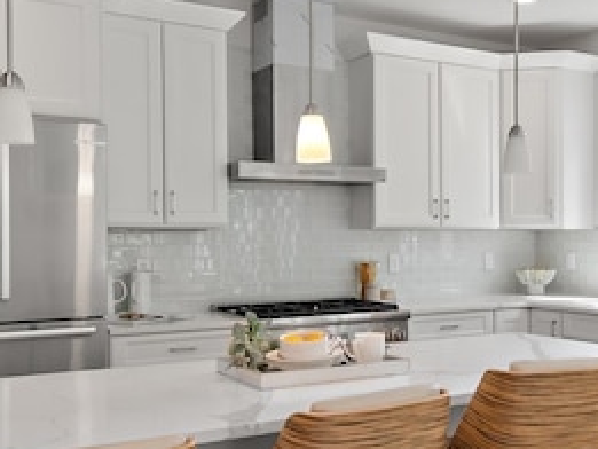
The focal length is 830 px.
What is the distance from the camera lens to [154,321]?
404 cm

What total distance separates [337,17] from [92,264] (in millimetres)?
2310

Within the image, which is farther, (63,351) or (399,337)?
(399,337)

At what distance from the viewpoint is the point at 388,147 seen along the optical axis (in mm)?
4954

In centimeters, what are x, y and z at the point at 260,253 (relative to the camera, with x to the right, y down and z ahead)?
(-21, 17, 484)

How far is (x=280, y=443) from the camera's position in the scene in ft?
5.44

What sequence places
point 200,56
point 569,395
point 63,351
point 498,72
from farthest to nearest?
point 498,72 > point 200,56 > point 63,351 > point 569,395

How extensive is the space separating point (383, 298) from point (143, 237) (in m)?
1.44

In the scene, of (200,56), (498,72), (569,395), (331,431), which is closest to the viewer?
(331,431)

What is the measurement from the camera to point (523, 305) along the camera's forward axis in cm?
495

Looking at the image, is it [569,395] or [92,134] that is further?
[92,134]

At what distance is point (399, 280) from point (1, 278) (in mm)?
2566

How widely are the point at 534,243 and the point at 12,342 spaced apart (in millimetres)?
3698

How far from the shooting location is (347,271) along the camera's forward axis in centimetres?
512

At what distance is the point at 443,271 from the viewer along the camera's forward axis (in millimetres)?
5470

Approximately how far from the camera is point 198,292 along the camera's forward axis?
465 centimetres

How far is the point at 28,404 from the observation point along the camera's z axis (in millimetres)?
2136

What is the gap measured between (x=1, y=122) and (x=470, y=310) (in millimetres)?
3259

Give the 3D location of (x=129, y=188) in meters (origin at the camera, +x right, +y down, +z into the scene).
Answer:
(-0.82, -0.17, 4.25)

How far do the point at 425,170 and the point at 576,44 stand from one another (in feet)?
5.14

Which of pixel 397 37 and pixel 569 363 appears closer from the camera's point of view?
pixel 569 363

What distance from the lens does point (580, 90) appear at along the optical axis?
5.28 m

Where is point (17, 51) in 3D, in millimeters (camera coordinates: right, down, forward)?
(-1186, -735, 3758)
